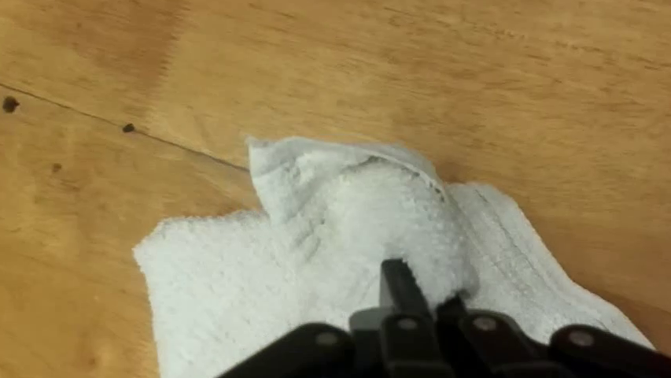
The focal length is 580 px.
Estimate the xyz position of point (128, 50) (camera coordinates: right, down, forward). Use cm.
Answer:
(-10.8, -7.2, 30.1)

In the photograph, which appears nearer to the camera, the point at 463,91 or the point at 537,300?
the point at 537,300

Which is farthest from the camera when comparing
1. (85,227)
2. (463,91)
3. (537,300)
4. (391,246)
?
(85,227)

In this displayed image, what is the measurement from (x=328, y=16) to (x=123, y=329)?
0.606 ft

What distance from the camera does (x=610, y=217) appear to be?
0.786 feet

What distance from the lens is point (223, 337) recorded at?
24.5 cm

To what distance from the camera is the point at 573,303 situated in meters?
0.225

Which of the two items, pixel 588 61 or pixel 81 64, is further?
pixel 81 64

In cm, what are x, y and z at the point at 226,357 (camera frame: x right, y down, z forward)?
(-4.7, 7.3, 24.4)

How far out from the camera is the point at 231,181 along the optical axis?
0.918ft

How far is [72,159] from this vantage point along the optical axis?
0.302m

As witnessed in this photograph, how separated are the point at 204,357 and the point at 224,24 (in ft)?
0.529

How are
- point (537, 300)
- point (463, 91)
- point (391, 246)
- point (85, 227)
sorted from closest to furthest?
1. point (391, 246)
2. point (537, 300)
3. point (463, 91)
4. point (85, 227)

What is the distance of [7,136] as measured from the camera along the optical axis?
1.029ft

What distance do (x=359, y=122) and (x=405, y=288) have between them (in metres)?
0.133

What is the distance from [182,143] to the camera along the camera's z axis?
0.288m

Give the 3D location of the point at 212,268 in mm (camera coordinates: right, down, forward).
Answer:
(-54, 35, 250)

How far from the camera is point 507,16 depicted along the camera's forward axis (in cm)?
25.9

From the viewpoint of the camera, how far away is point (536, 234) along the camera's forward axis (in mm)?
245

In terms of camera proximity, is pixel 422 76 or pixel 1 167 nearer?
pixel 422 76

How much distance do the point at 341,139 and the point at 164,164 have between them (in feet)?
0.303

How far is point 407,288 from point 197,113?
0.176 metres
